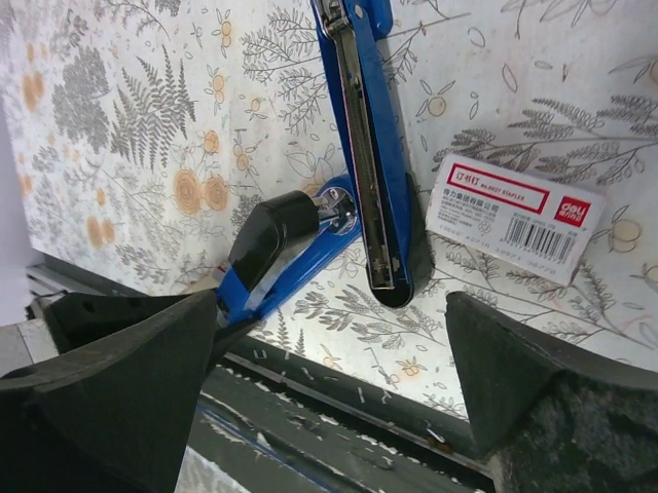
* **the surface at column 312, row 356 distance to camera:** 0.290 metres
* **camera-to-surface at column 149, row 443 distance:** 0.096 metres
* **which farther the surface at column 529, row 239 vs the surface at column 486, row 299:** the surface at column 486, row 299
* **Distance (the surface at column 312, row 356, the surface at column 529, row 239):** 0.177 metres
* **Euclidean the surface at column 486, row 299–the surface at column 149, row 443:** 0.163 metres
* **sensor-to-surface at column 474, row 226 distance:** 0.181 metres
